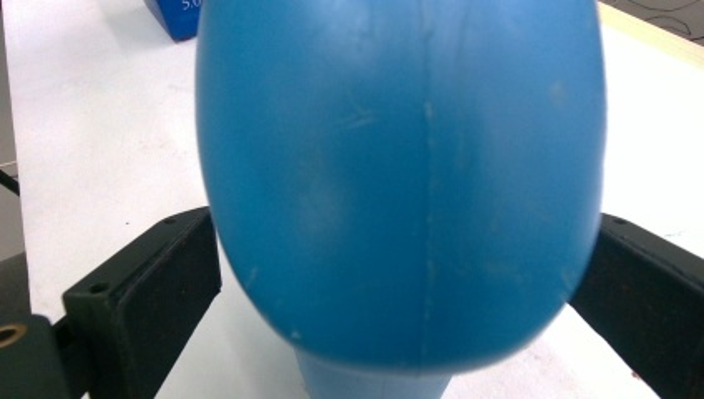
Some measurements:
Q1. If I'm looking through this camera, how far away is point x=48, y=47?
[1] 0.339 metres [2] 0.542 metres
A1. 1

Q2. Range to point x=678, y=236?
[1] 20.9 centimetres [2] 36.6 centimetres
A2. 1

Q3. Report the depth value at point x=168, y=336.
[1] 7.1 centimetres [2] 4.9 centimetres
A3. 1

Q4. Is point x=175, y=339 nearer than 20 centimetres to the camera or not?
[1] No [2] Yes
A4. 2

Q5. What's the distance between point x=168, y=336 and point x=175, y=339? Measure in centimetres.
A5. 0.3 centimetres.

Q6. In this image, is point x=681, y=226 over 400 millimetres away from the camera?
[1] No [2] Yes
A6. 1

